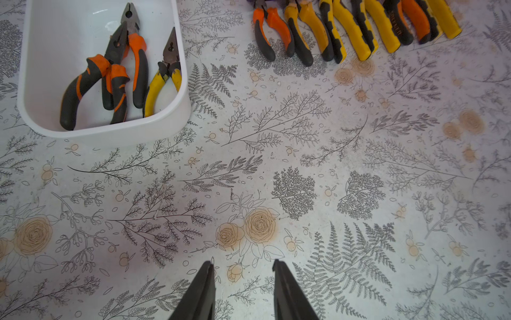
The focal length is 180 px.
From the camera's angle, does the orange handle seen at x=412, y=9 head right if it's pushed at the orange pliers seen at x=263, y=14?
no

In the camera's view, should the gripper head left or right to get from the orange pliers seen at x=263, y=14 to the orange handle seen at x=412, y=9?
right

To close the sideways distance to the orange-and-black handle seen at x=98, y=64, should the arm shift left or right as seen by the wrist camera?
left

If the hand sits mid-frame, which side of it, left or right, has less room to spare because of the orange-and-black handle seen at x=98, y=64?
left

